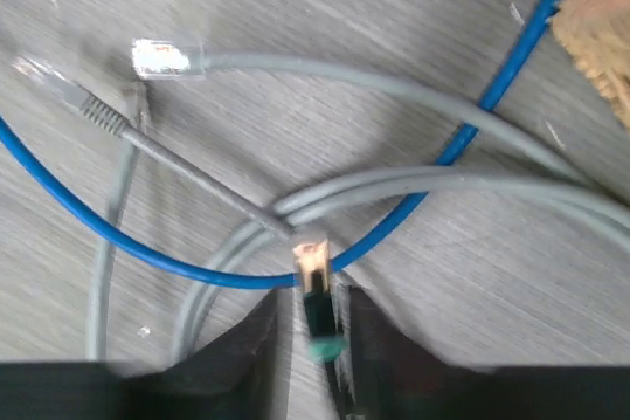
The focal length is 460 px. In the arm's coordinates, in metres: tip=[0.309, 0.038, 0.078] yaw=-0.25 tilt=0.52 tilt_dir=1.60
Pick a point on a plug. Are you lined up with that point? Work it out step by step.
Plug: pixel (313, 268)
Going straight down, the gripper lands at: (316, 296)
Error right in the image ≈ -0.001 m
Error up in the image ≈ 0.012 m
Image right, in the arm's axes = (cos(yaw), sin(yaw)) = (cos(-0.25), sin(-0.25)) = (0.969, -0.247)
Image up, in the arm's axes = (-sin(yaw), cos(yaw)) = (0.247, 0.969)
Move = error right × image right + error up × image up = -0.001 × (0.969, -0.247) + 0.012 × (0.247, 0.969) = (0.002, 0.012) m
New position = tip + move = (0.309, 0.038) + (0.002, 0.012) = (0.311, 0.050) m
Distance to move = √(0.002² + 0.012²) = 0.012 m
Lined up (within 0.02 m)? 0.012 < 0.02, so yes
